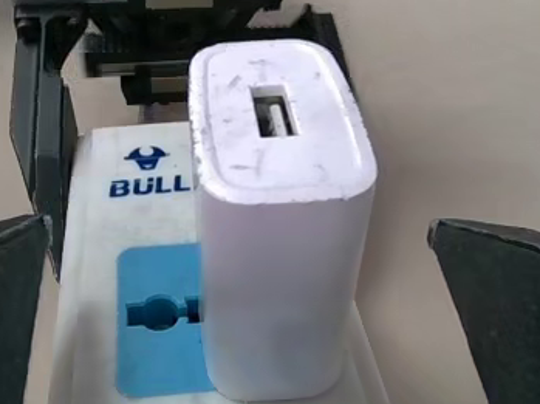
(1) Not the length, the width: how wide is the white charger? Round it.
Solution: roughly 0.02 meters
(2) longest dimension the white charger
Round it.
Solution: roughly 0.06 meters
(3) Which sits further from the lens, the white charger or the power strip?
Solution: the power strip
